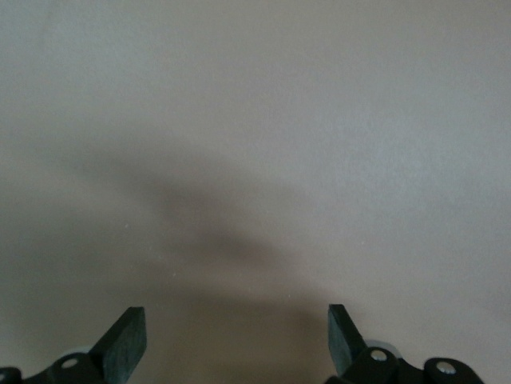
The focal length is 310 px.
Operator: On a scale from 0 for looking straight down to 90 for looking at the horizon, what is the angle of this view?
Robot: 7 degrees
